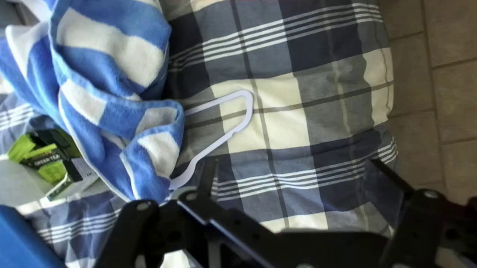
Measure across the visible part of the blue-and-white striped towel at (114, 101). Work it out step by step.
Real span: about 30.5 cm
Opposite edges: (25, 101), (176, 101)
Apparent span = 176 - 25 = 151 px
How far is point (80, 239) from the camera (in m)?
0.669
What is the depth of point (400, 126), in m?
1.148
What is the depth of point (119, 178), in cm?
52.5
